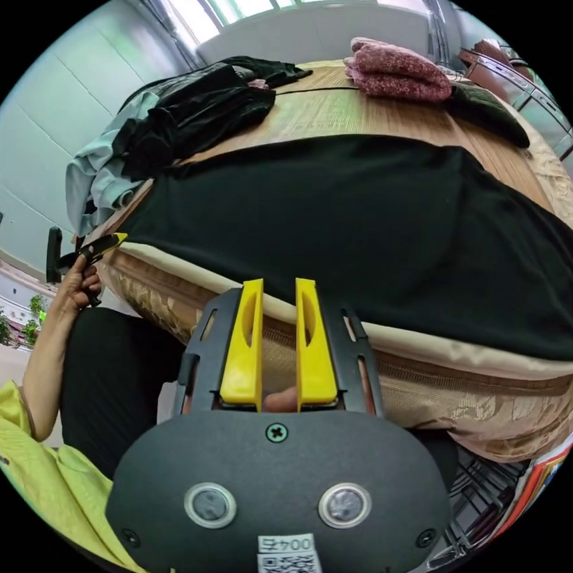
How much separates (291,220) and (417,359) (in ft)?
0.56

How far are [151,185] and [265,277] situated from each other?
467 millimetres

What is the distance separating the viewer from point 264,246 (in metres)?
0.18

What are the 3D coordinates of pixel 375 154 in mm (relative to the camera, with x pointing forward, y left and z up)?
(192, -117, 172)

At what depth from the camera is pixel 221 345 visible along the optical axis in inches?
2.95

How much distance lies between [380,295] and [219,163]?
1.069 feet

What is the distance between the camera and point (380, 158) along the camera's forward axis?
0.19m

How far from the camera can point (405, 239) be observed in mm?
150

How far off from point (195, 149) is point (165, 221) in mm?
250

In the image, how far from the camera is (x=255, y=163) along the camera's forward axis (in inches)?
9.63

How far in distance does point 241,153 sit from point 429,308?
1.102 ft

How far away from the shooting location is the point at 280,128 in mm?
293

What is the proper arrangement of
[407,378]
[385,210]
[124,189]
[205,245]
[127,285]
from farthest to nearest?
1. [124,189]
2. [127,285]
3. [205,245]
4. [385,210]
5. [407,378]

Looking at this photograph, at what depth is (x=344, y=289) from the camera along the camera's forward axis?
0.490 feet

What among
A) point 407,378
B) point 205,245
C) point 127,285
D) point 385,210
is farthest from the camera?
point 127,285

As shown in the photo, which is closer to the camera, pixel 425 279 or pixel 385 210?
pixel 425 279

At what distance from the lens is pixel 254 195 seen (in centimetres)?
21.7

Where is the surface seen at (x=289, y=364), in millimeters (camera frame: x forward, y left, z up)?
(147, -3, -65)

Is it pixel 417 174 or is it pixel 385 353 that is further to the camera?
pixel 417 174

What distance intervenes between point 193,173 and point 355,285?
35.4cm

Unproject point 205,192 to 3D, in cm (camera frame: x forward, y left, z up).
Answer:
(25.7, 12.8, 15.0)

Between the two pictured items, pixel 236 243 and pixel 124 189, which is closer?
pixel 236 243

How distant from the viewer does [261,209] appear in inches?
8.02
